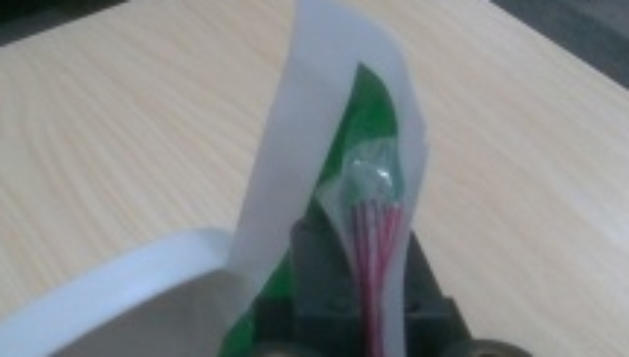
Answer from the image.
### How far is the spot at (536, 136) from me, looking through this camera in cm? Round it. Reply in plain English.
The spot at (536, 136) sits about 41 cm away.

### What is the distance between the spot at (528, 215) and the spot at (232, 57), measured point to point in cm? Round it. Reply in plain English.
Roughly 22 cm in a straight line.

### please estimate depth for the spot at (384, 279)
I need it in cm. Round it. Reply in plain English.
Roughly 8 cm.

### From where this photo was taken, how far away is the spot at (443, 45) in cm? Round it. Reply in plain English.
Somewhere near 46 cm.

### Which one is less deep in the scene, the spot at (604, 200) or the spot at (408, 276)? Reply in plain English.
The spot at (408, 276) sits closer.

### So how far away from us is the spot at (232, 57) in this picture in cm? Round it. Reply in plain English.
It's 43 cm away.

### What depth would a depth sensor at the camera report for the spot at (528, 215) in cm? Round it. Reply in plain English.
I'd say 36 cm.

